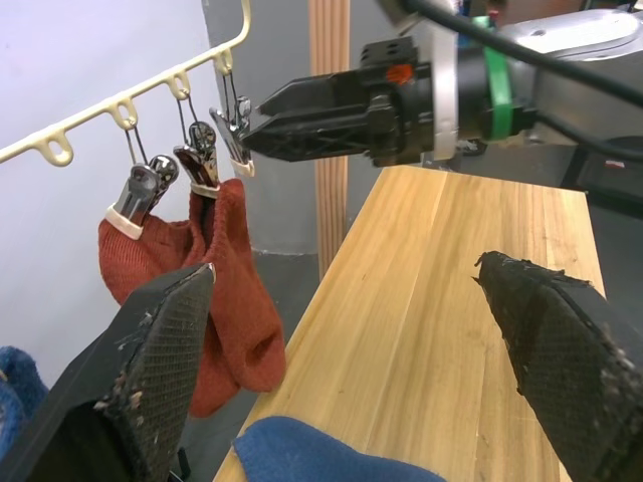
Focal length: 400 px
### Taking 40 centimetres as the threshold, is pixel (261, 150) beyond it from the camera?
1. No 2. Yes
1

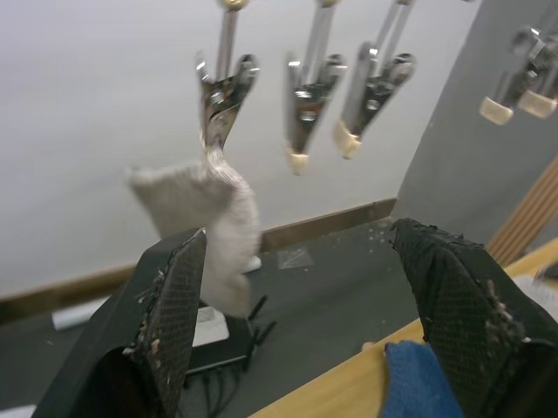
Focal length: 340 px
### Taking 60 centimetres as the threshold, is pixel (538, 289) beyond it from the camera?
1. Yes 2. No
2

